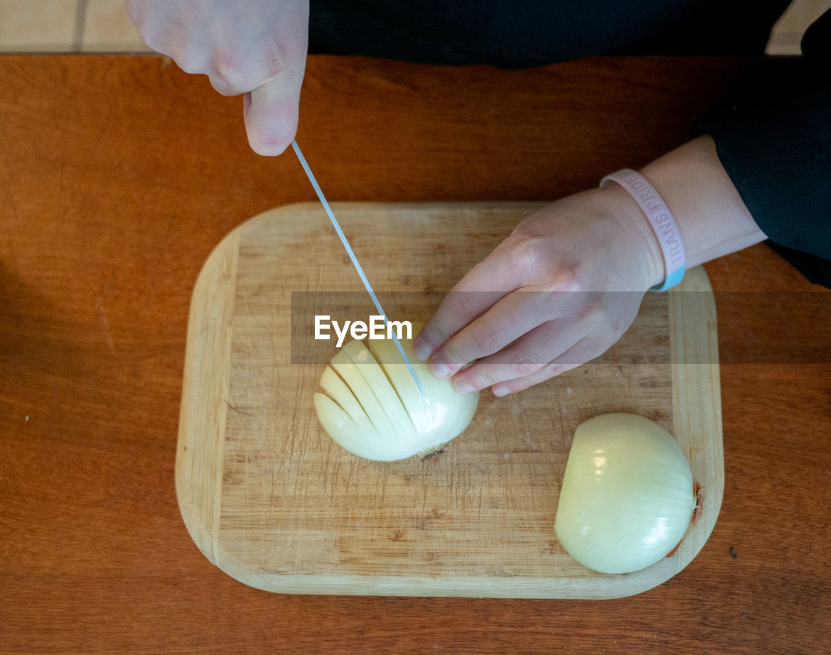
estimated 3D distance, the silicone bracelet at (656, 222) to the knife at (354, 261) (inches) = 6.8
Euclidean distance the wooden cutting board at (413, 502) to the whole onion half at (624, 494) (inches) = 4.7
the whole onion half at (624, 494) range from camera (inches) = 18.9
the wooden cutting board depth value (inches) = 20.1
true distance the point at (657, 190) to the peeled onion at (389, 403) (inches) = 7.6
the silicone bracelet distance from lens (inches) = 19.4
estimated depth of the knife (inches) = 19.8
